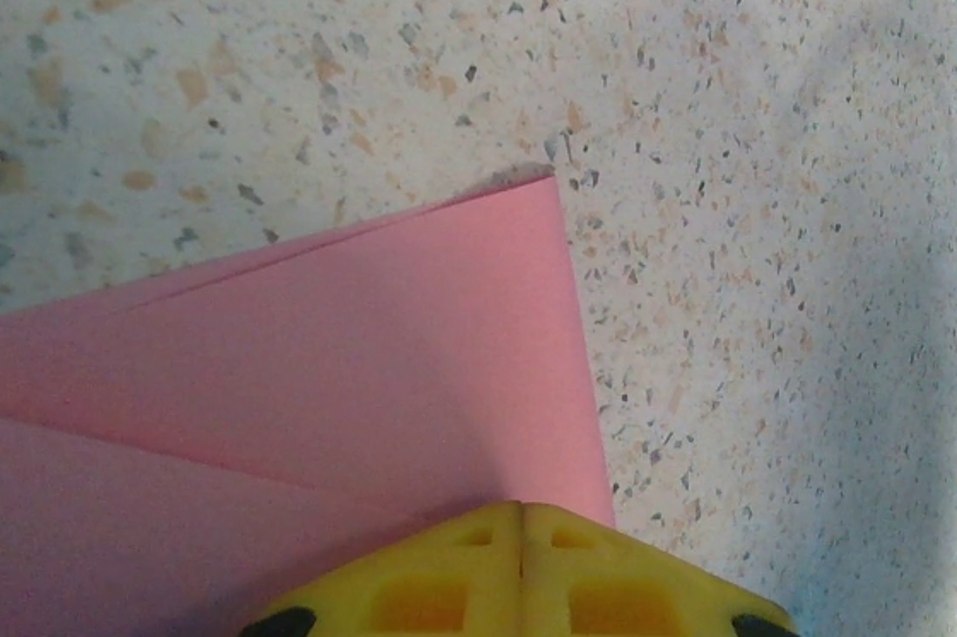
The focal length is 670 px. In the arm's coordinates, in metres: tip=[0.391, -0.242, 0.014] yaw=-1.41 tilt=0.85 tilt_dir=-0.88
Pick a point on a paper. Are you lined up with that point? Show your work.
Paper: pixel (190, 439)
Going straight down, the gripper lands at: (500, 533)
Offset right in the image ≈ -0.042 m
Offset up in the image ≈ 0.022 m
Image right, in the arm's axes = (cos(yaw), sin(yaw)) = (cos(-1.41), sin(-1.41)) = (0.160, -0.987)
Image up, in the arm's axes = (-sin(yaw), cos(yaw)) = (0.987, 0.160)
Move = offset right * image right + offset up * image up = -0.042 * (0.160, -0.987) + 0.022 * (0.987, 0.160) = (0.015, 0.045) m
Target = tip + move = (0.391, -0.242) + (0.015, 0.045) = (0.406, -0.197) m
Distance to move = sqrt(0.015^2 + 0.045^2) = 0.047 m
Lined up (within 0.02 m)? 0.047 >= 0.02, so no
